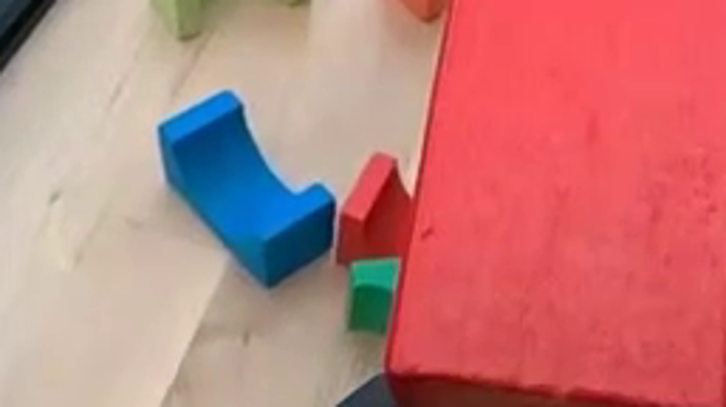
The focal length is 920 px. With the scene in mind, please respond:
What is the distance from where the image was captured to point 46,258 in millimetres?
319

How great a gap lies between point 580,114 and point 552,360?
0.025m

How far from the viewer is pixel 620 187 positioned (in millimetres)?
83

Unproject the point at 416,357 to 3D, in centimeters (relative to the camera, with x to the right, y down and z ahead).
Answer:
(0.5, 1.3, 7.9)

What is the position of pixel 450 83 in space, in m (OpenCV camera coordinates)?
(0.009, -0.012, 0.090)

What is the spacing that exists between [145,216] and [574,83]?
26.3 centimetres

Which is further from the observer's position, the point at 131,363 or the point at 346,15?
the point at 346,15

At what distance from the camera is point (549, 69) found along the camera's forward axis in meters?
0.089

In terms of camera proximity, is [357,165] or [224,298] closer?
[224,298]

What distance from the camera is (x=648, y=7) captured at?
0.091m

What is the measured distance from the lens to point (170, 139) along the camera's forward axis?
0.319 metres

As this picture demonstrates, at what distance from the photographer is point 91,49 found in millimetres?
377

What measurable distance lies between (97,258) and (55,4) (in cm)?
12.5

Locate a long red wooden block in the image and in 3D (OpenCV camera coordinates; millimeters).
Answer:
[577, 151], at (20, -5, 85)

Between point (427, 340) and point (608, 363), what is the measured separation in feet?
0.051

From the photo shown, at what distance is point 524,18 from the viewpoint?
92 mm

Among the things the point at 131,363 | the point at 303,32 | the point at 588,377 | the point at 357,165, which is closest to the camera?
the point at 588,377

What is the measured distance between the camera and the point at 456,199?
0.085 metres
